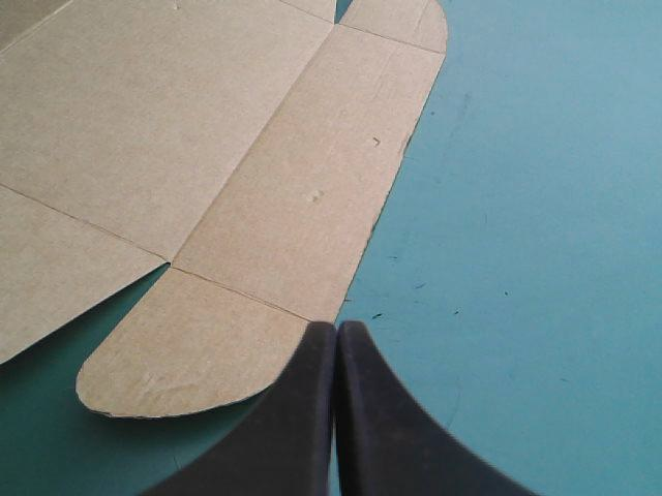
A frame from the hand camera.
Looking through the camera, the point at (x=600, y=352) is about 10.9 inches away.
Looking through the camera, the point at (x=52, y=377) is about 9.5 inches away.
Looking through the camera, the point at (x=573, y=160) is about 14.4 inches away.
